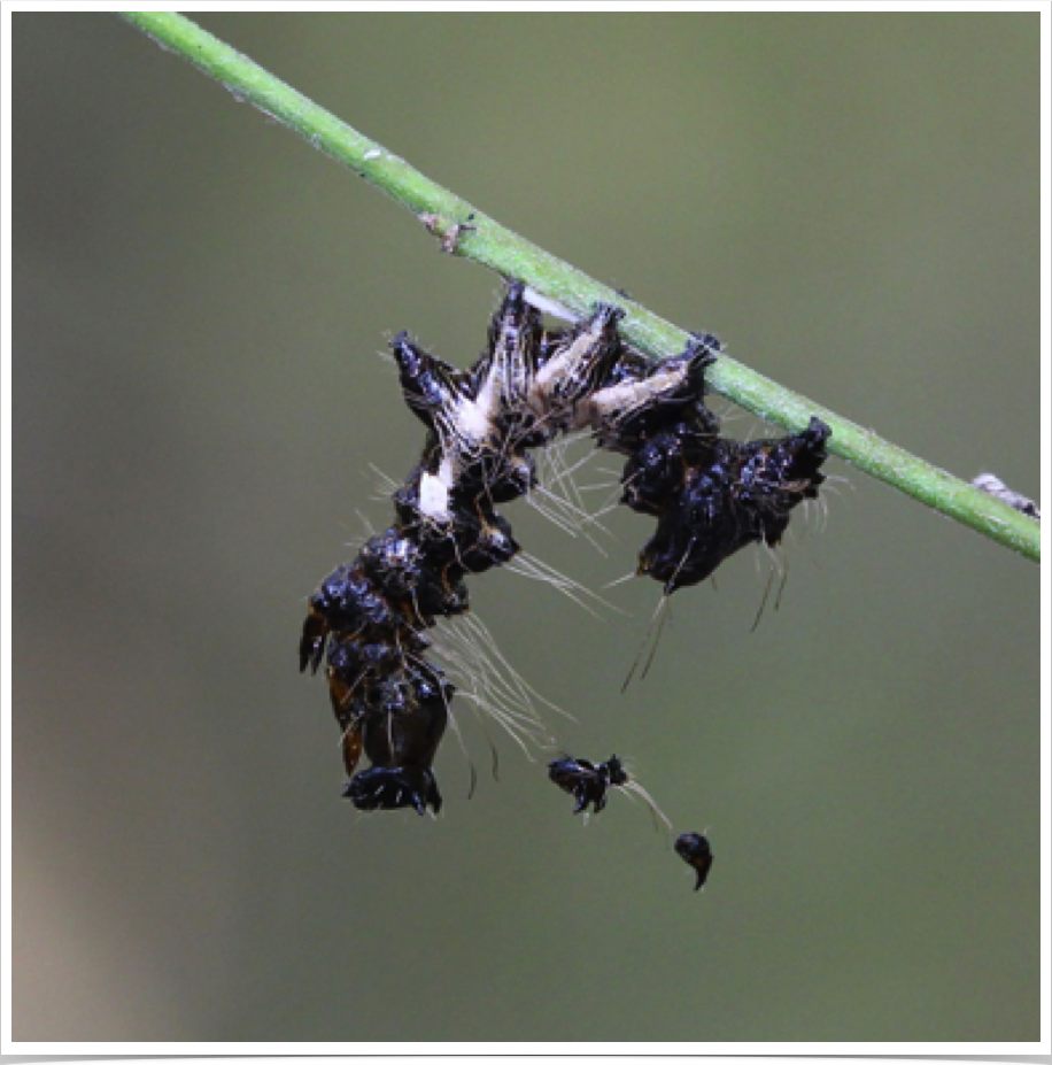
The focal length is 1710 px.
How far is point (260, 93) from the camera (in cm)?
5.0
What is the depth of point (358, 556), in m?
0.06
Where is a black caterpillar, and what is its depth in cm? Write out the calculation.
Location: (502, 470)
Edges: (332, 686), (718, 346)
Size in pixels = sqrt((718 - 332)^2 + (686 - 346)^2) = 514 px
Real size: about 1.7 cm
Distance = focal length * real size / size in pixels = 1710 * 1.7 / 514 = 5.7 cm
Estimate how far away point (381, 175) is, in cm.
5.0
